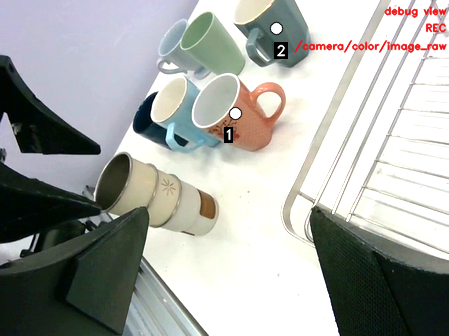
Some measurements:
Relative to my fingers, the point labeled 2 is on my right.
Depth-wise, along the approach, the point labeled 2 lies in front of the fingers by thirty centimetres.
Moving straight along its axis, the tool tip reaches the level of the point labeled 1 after nineteen centimetres.
